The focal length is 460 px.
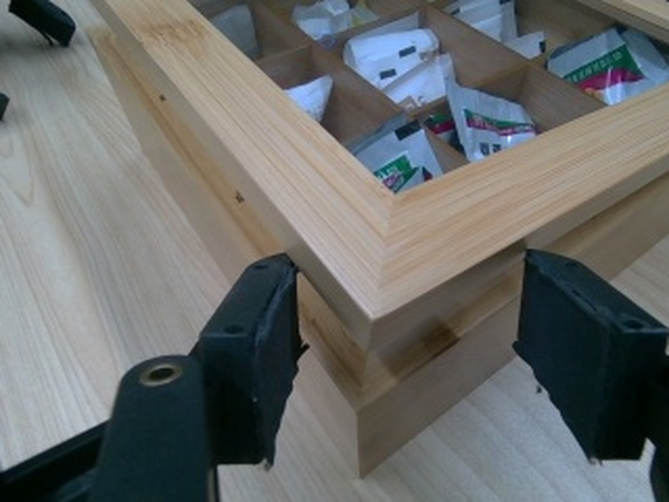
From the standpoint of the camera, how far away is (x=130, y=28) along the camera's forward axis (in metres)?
0.17

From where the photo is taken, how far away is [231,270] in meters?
0.20

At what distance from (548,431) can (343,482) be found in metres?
0.08

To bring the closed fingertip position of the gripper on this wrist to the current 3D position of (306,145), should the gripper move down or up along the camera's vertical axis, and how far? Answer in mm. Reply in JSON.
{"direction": "up", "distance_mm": 32}

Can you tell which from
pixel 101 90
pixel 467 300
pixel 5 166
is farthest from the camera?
pixel 101 90

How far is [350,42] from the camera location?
21.7 centimetres

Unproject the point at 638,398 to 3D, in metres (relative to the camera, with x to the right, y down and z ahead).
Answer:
(0.047, 0.023, 0.066)

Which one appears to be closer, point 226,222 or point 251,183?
point 251,183

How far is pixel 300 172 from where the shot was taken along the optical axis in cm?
10.2

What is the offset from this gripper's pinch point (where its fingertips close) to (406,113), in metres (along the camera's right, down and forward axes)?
(0.009, -0.057, 0.054)

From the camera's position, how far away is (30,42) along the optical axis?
0.37 meters

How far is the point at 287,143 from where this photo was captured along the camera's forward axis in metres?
0.11

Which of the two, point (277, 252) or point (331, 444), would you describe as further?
point (331, 444)

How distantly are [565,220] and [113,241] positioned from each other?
0.22 m

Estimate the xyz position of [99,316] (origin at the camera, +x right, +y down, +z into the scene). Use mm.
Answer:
(-106, 30, 215)

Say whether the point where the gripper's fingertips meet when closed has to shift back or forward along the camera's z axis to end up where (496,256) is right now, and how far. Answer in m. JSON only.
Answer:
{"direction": "back", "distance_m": 0.022}

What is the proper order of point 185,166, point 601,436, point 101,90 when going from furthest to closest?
1. point 101,90
2. point 185,166
3. point 601,436

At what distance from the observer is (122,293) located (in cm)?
22.2

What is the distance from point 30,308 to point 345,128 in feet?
0.55

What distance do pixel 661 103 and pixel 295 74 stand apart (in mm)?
149

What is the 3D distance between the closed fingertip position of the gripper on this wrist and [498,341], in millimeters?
59

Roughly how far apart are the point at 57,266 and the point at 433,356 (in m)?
0.21

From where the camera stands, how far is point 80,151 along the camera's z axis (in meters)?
0.29

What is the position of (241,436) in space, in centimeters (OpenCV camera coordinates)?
(-1.4, 2.9, 7.2)

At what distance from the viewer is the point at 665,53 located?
202 millimetres

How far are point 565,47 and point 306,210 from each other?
0.564 ft

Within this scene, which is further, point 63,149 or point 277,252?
point 63,149
